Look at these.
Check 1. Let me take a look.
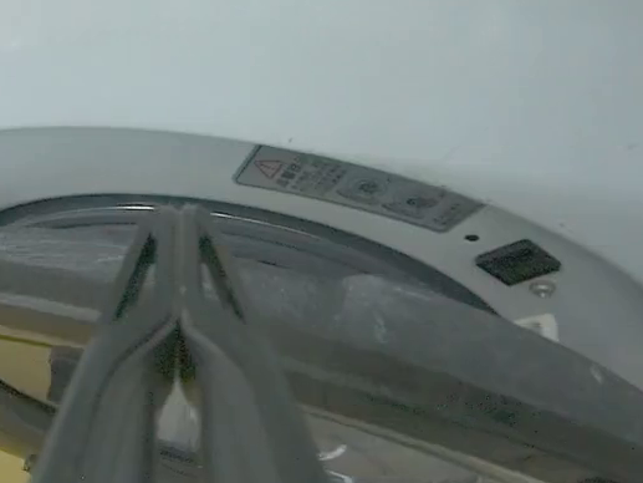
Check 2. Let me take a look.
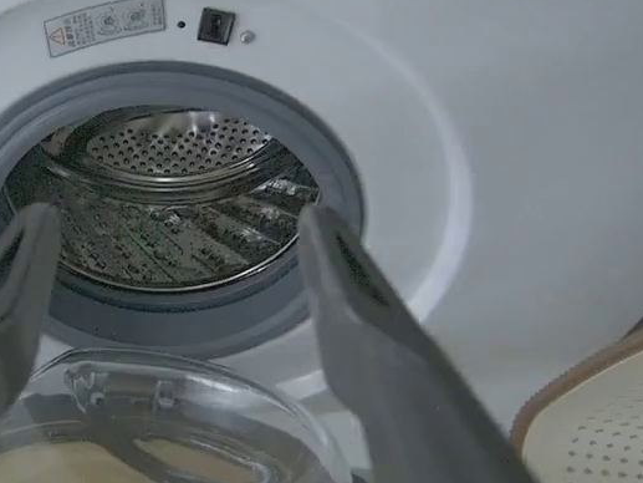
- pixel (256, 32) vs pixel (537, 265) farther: Pixel (537, 265).
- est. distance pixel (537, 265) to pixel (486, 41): 233 millimeters.
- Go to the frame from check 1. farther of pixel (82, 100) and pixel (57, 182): Pixel (57, 182).
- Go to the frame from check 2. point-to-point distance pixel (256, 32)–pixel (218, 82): 47 millimeters.
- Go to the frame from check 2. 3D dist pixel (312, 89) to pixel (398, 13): 70 millimeters.
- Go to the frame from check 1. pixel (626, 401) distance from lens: 203 millimeters.
